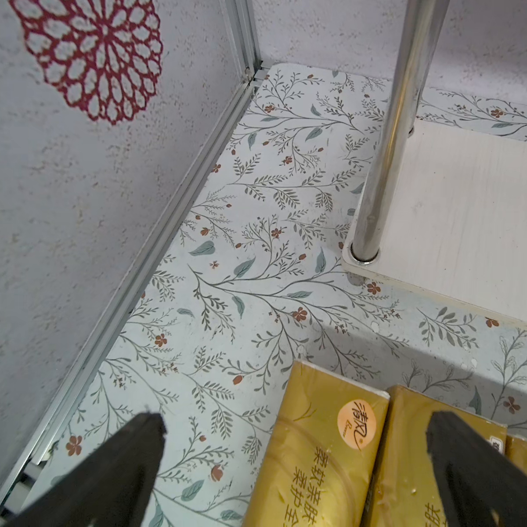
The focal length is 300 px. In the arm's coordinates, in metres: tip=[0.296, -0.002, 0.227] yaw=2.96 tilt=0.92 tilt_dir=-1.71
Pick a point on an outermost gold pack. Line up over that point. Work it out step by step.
Outermost gold pack: pixel (312, 481)
Going straight down, the gripper lands at: (315, 418)
Offset right in the image ≈ -0.002 m
Offset up in the image ≈ -0.038 m
Image right, in the arm's axes = (cos(yaw), sin(yaw)) = (cos(2.96), sin(2.96)) = (-0.984, 0.181)
Image up, in the arm's axes = (-sin(yaw), cos(yaw)) = (-0.181, -0.984)
Move = offset right × image right + offset up × image up = -0.002 × (-0.984, 0.181) + (-0.038) × (-0.181, -0.984) = (0.009, 0.037) m
Target = tip + move = (0.296, -0.002) + (0.009, 0.037) = (0.305, 0.035) m
Length of the move = √(0.009² + 0.037²) = 0.038 m
Lined up to begin with (within 0.02 m)? 0.038 ≥ 0.02, so no
